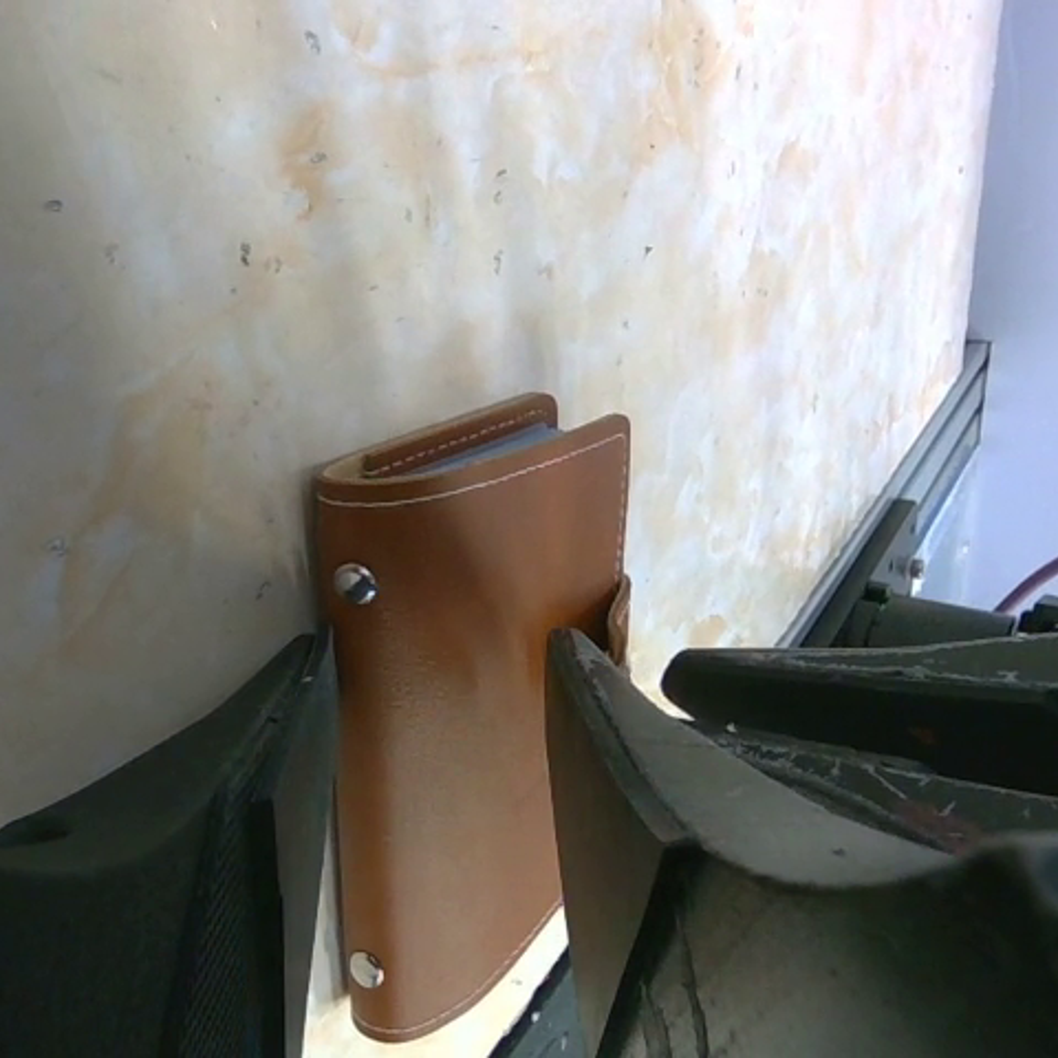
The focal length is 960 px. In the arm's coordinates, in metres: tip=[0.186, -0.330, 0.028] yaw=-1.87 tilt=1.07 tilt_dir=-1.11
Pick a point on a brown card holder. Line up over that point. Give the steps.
Brown card holder: pixel (468, 552)
Going straight down, the gripper lands at: (414, 647)
Error right in the picture ≈ 0.009 m
Error up in the picture ≈ 0.014 m
Picture right, in the arm's axes = (cos(yaw), sin(yaw)) = (cos(-1.87), sin(-1.87)) = (-0.295, -0.956)
Picture up, in the arm's axes = (-sin(yaw), cos(yaw)) = (0.956, -0.295)
Move = error right × picture right + error up × picture up = 0.009 × (-0.295, -0.956) + 0.014 × (0.956, -0.295) = (0.011, -0.013) m
Goal = tip + move = (0.186, -0.330) + (0.011, -0.013) = (0.197, -0.343) m
Distance to move = √(0.011² + (-0.013)²) = 0.017 m
Already lined up (within 0.02 m)? 0.017 < 0.02, so yes
